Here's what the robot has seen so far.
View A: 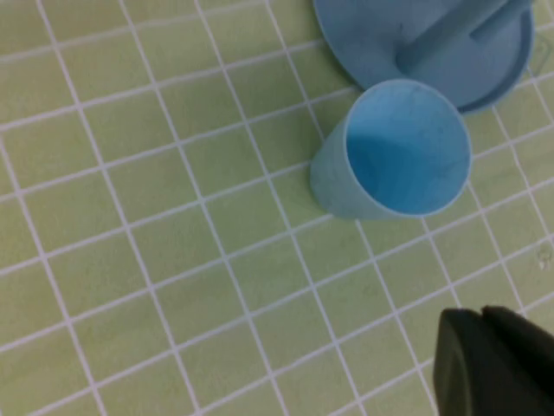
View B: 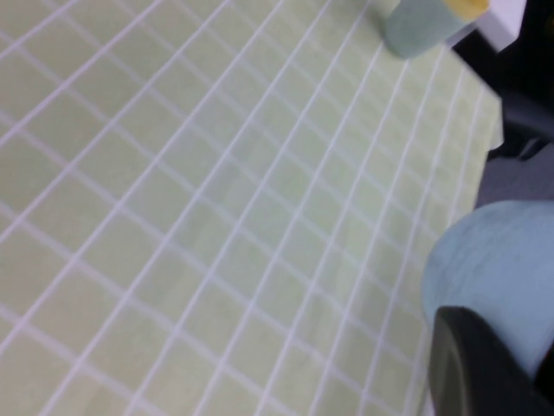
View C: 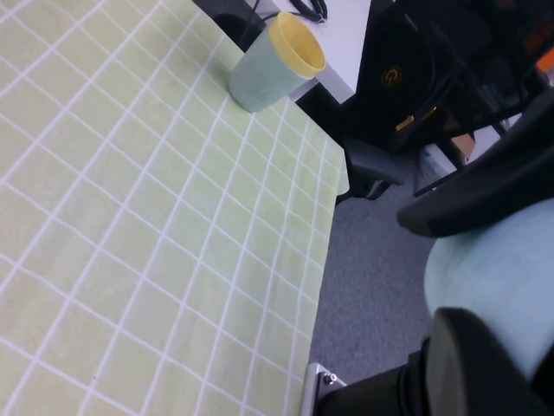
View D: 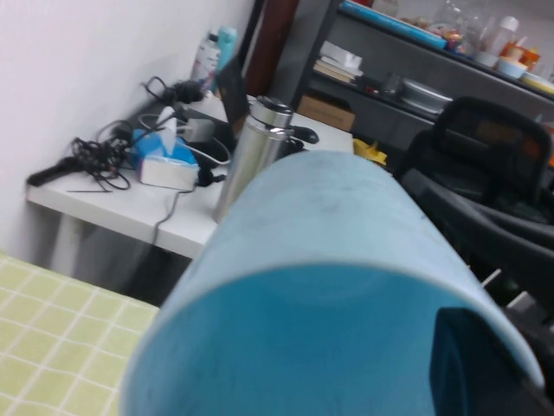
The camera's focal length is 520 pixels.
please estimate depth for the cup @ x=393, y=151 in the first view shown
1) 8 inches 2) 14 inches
2) 14 inches
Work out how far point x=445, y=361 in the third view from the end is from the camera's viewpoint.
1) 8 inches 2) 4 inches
2) 4 inches
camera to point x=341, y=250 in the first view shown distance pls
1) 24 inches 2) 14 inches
2) 14 inches
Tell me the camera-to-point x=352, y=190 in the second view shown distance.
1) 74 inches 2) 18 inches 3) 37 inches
2) 18 inches
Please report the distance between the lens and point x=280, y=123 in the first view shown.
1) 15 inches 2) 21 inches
1) 15 inches
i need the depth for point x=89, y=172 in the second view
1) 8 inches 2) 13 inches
2) 13 inches
